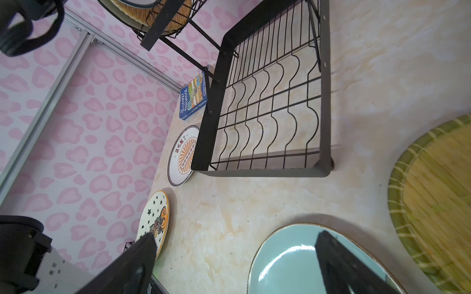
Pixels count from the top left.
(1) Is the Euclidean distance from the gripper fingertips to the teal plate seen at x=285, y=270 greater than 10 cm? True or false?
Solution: True.
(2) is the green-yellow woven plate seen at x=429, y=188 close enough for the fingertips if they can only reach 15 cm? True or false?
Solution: False.
